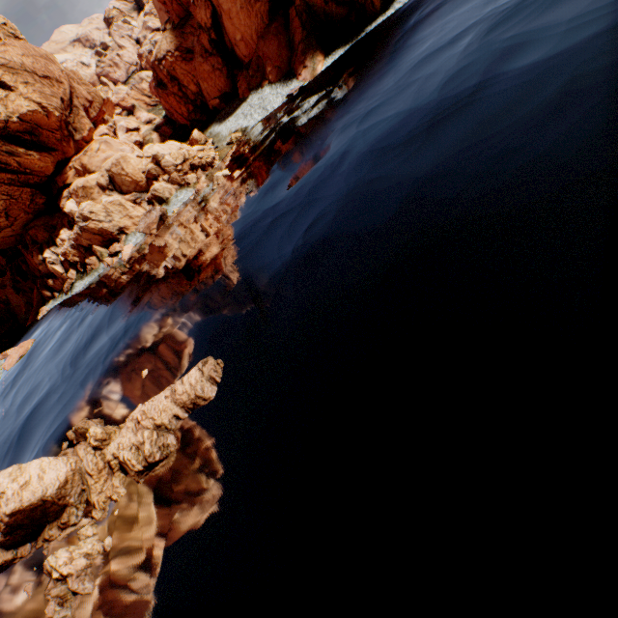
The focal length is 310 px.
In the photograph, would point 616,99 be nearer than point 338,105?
Yes

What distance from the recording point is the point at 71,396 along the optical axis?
21.2 m

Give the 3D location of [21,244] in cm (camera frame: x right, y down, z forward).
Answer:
(-5180, -1158, 5572)

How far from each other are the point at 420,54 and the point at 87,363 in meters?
33.5

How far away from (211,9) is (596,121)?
60.2 metres

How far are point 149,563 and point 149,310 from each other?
660 inches

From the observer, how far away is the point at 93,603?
31.8ft

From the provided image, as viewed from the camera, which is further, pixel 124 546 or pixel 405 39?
pixel 405 39

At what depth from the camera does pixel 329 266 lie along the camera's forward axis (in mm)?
13164

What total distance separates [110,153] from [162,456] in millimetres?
47344

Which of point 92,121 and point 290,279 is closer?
point 290,279

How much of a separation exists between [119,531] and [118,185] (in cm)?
4382

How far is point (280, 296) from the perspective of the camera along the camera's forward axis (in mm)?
13984

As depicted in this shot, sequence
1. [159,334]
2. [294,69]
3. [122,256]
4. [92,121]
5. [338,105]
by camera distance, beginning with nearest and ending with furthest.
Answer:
[159,334] < [338,105] < [122,256] < [294,69] < [92,121]

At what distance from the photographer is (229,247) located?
68.9ft

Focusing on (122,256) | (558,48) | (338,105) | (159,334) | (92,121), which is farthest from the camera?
(92,121)

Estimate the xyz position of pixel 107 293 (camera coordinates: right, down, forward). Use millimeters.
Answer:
(-21685, -1716, 33281)

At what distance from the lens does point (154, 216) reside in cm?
3691

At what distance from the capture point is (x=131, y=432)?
1312 cm

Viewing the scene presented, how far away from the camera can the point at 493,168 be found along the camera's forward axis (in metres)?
11.1

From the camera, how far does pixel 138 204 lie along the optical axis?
139ft

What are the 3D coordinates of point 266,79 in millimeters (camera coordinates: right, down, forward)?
(-6155, -33607, 45281)

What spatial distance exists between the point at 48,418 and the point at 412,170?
2750cm
